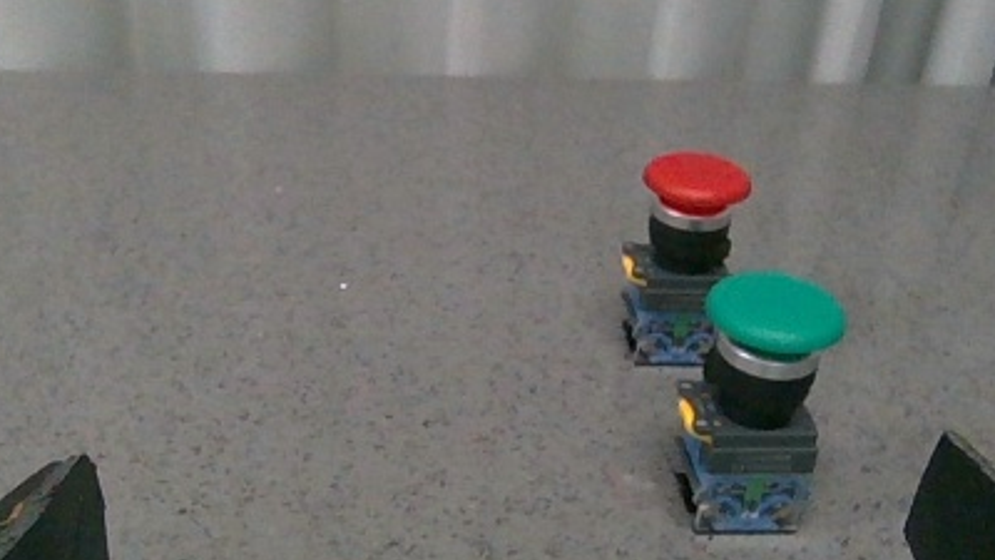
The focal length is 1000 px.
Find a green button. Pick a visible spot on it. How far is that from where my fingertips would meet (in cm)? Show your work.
Where the fingertips would meet: pixel (489, 480), depth ≈ 10.2 cm
Green button: pixel (782, 317), depth ≈ 27.5 cm
Forward = object depth - fingertip depth = 27.5 - 10.2 = 17.3 cm
Right of the fingertips ≈ 9.7 cm
Down from the fingertips ≈ -0.8 cm
Total distance = √(forward² + right² + down²) = √(17.3² + 9.7² + (-0.8)²) = 19.8 cm
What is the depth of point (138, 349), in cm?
38.7
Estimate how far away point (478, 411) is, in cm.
35.7
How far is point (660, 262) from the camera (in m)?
0.371
